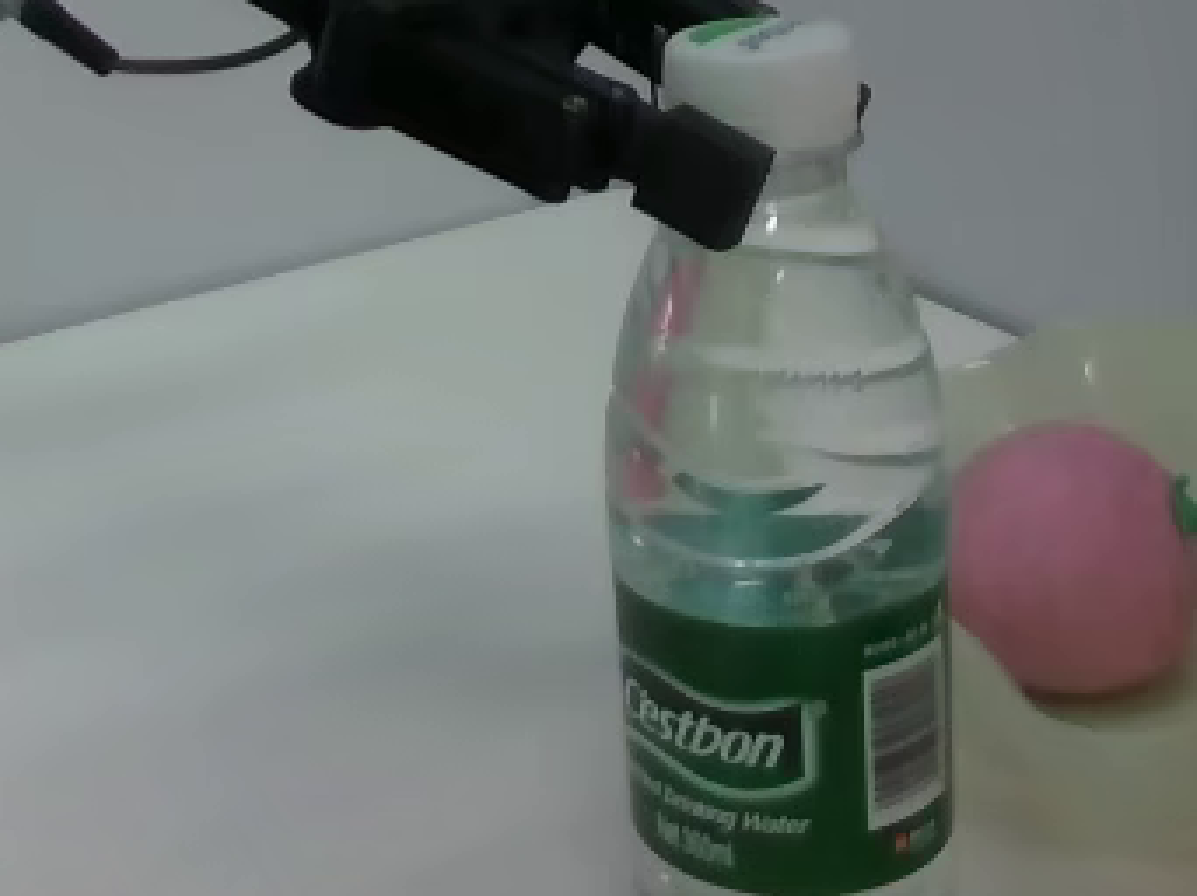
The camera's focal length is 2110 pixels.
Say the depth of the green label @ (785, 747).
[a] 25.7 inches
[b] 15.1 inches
b
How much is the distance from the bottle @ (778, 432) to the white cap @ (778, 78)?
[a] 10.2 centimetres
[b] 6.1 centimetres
b
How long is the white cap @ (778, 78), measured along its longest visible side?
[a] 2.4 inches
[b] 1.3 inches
b
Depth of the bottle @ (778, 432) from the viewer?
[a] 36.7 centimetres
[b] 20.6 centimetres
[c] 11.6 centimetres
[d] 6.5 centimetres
a
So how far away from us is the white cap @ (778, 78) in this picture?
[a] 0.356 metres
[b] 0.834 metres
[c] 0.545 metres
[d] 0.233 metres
a
